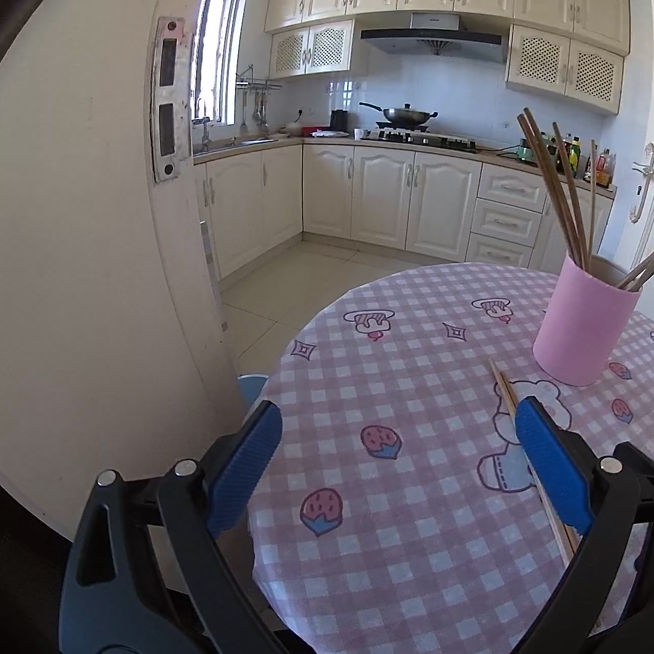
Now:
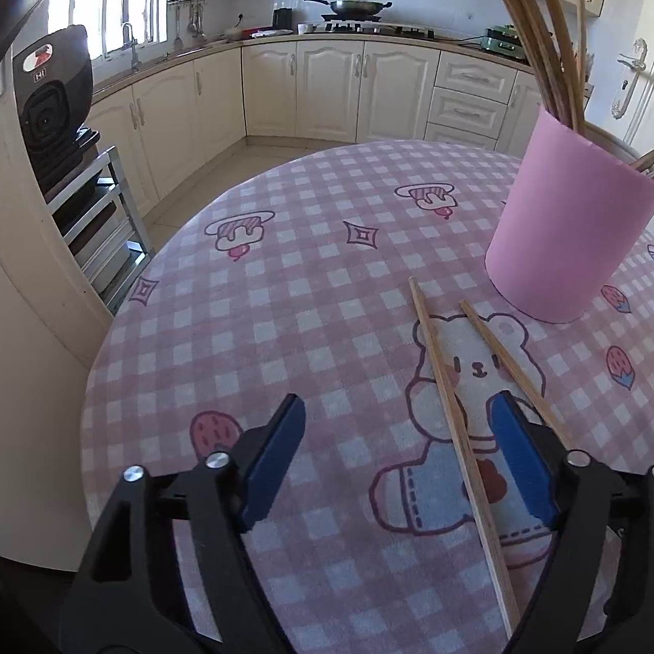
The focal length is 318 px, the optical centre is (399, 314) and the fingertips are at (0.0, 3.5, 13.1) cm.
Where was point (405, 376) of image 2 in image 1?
[491, 411]
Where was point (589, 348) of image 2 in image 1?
[600, 400]
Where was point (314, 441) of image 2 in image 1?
[443, 442]
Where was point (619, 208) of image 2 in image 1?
[610, 312]
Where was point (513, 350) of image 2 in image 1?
[552, 400]
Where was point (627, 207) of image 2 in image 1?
[616, 312]
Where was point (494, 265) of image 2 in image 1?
[538, 351]
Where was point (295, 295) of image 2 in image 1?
[421, 365]
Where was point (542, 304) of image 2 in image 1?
[569, 375]
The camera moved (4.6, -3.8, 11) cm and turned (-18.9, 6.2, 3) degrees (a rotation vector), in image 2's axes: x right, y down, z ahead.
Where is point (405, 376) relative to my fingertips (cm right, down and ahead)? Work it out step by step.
Same point in image 1: (491, 411)
Lens distortion: too large to triangulate
Depth ≈ 14.7 cm
Right of the camera = (x − centre x) × depth ÷ focal length = (405 − 399) × 14.7 ÷ 318 = 0.3 cm
Down from the camera = (y − centre y) × depth ÷ focal length = (376 − 314) × 14.7 ÷ 318 = 2.9 cm
From the fingertips = (right, down, depth) − fingertips = (0.3, 2.9, 14.7) − (0.0, 3.5, 13.1) = (0.3, -0.6, 1.6) cm
Between the fingers? no
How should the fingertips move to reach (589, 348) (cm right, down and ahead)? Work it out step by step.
Same point in image 1: (600, 400)
Lens distortion: too large to triangulate
Depth ≈ 17.3 cm
Right of the camera ≈ 12.0 cm
Down from the camera ≈ 2.1 cm
From the fingertips = (right, down, depth) − fingertips = (12.0, 2.1, 17.3) − (0.0, 3.5, 13.1) = (12.0, -1.4, 4.2) cm
Between the fingers? no
